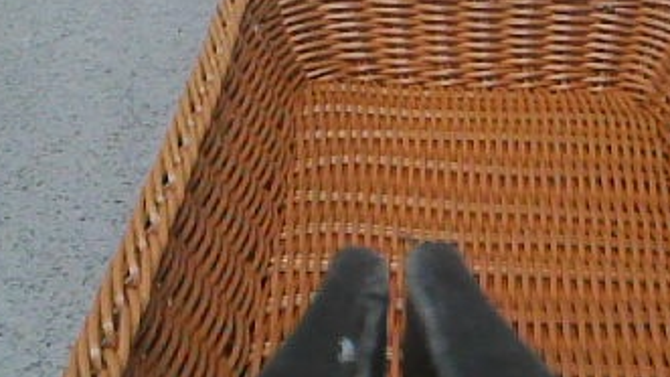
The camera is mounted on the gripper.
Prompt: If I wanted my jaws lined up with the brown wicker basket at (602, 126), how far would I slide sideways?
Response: Right 103 millimeters

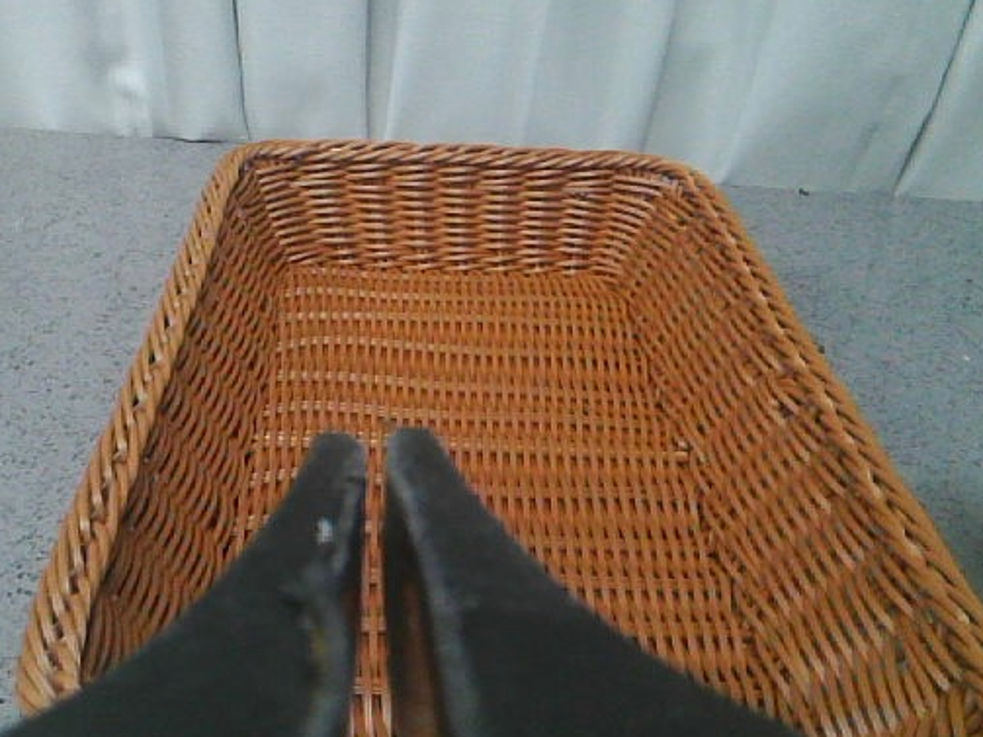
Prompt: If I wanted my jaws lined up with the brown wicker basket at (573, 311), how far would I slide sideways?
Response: Right 102 millimeters

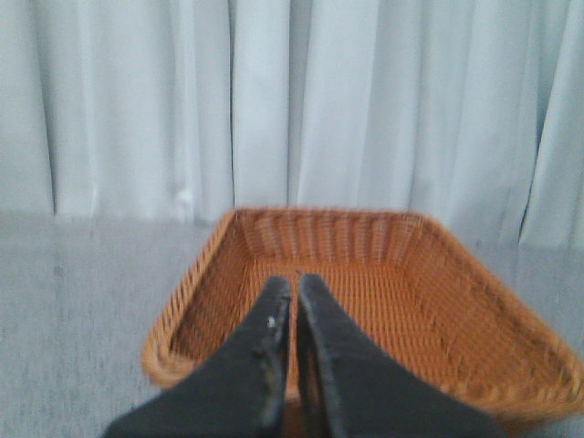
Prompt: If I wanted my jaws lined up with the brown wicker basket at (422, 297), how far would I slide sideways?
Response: Right 129 millimeters

